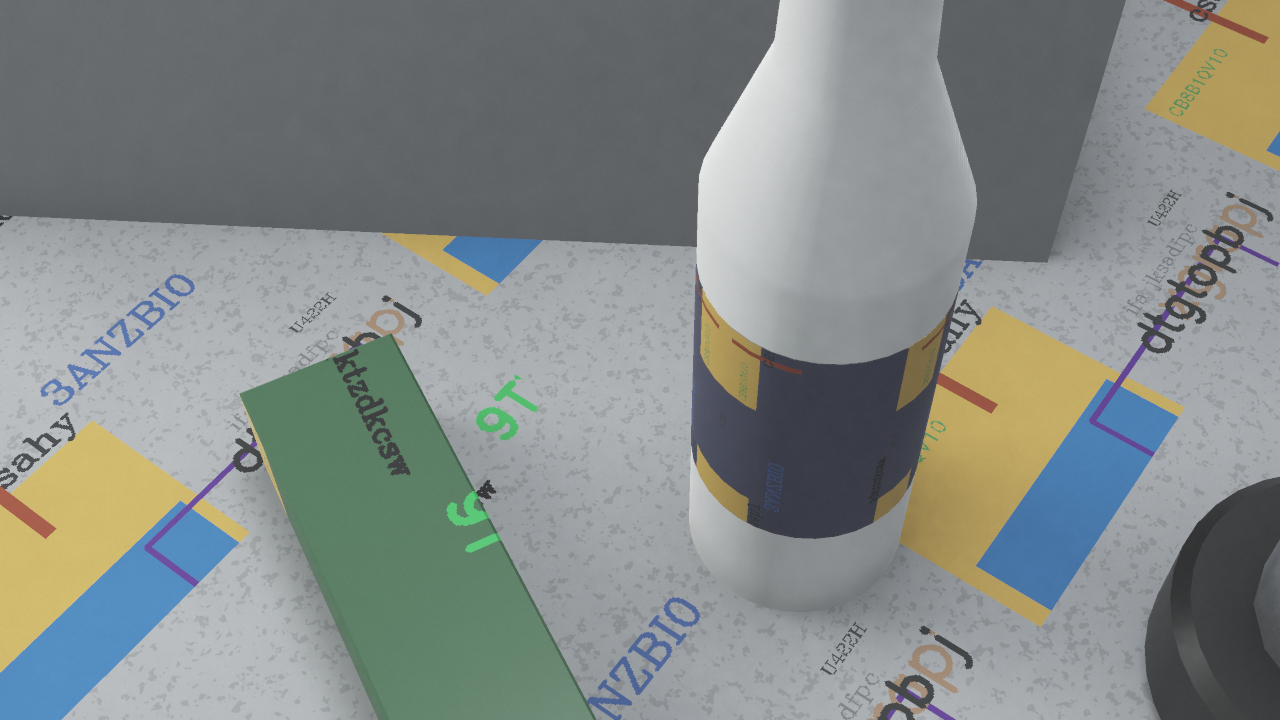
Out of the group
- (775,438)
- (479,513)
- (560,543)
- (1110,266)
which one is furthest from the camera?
(1110,266)

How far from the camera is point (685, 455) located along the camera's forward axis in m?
0.479

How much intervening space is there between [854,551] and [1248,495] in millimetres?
104

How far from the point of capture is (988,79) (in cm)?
45.9

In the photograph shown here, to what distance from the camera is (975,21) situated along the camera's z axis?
0.442m

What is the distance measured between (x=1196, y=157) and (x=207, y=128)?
12.58 inches

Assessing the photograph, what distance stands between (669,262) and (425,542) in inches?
5.67

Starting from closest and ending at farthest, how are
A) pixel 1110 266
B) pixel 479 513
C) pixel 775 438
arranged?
pixel 775 438
pixel 479 513
pixel 1110 266

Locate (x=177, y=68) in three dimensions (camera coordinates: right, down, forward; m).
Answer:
(-0.134, -0.084, 0.477)

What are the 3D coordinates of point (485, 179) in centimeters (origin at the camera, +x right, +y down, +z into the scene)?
(-4.8, -5.6, 50.7)

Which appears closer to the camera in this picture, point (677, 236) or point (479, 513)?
point (479, 513)

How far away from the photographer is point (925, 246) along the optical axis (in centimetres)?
33.6

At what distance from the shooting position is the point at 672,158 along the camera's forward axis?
19.43 inches

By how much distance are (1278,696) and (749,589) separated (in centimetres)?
13.5

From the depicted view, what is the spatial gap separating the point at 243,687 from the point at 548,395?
12.2cm

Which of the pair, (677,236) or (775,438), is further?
(677,236)

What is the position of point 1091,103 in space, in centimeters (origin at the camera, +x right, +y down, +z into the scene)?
(12.7, -7.2, 46.4)

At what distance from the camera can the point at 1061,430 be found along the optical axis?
1.585ft

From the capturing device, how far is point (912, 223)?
1.086 ft

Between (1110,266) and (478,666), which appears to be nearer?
(478,666)

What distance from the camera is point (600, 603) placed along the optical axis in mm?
451

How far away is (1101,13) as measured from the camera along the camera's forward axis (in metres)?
0.437

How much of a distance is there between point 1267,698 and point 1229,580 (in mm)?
32
